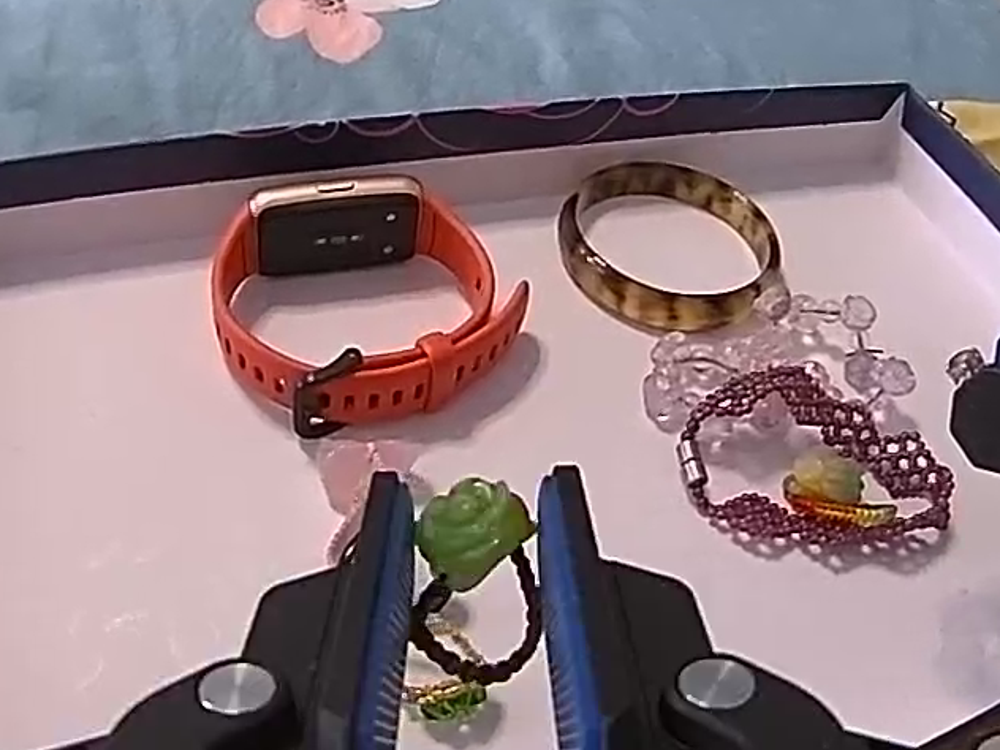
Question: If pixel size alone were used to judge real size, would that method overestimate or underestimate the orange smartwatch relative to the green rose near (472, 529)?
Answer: Underestimate.

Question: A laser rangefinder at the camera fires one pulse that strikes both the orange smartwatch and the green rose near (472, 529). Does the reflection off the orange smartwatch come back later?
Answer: Yes.

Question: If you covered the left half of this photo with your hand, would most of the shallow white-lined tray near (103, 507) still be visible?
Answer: No.

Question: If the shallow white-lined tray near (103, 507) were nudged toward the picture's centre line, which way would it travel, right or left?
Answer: Right.

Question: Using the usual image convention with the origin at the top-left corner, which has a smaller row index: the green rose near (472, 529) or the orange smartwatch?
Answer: The orange smartwatch.

